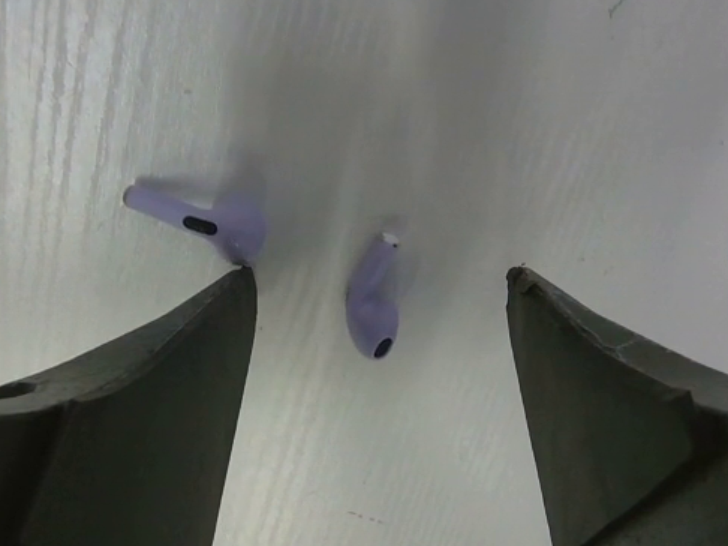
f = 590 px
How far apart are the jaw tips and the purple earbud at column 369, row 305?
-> 1 centimeter
